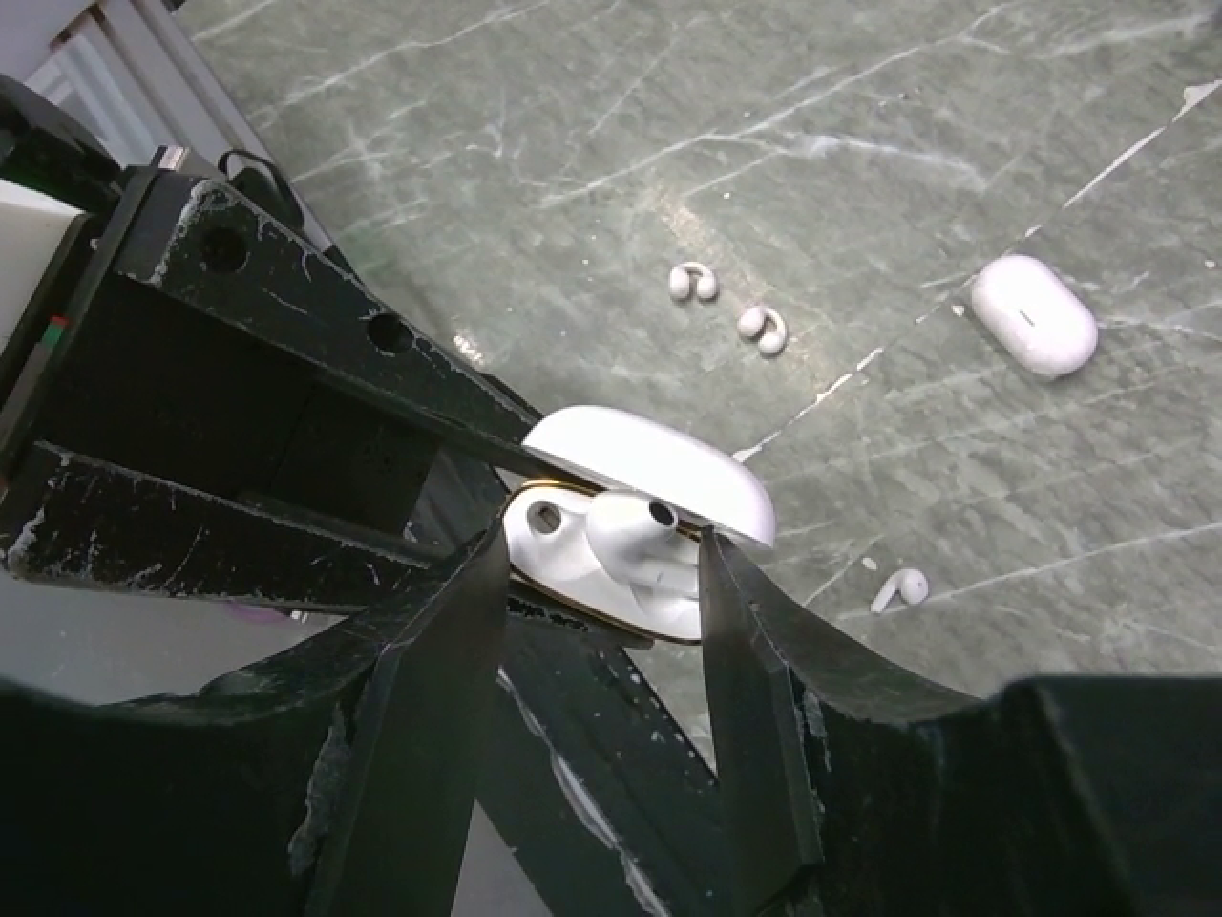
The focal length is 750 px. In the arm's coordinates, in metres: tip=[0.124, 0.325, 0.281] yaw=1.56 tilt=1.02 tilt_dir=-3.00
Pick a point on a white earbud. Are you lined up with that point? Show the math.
White earbud: pixel (909, 583)
Spot straight below the gripper: (601, 547)
Gap right in the picture ≈ 0.089 m
Gap up in the picture ≈ -0.016 m
Picture right, in the arm's axes = (cos(yaw), sin(yaw)) = (cos(1.56), sin(1.56)) = (0.011, 1.000)
Picture up, in the arm's axes = (-sin(yaw), cos(yaw)) = (-1.000, 0.011)
Move = gap right × picture right + gap up × picture up = 0.089 × (0.011, 1.000) + (-0.016) × (-1.000, 0.011) = (0.017, 0.089) m
Goal = tip + move = (0.124, 0.325) + (0.017, 0.089) = (0.141, 0.414) m
Length of the move = √(0.017² + 0.089²) = 0.091 m
Lined up (within 0.02 m)? 0.091 ≥ 0.02, so no
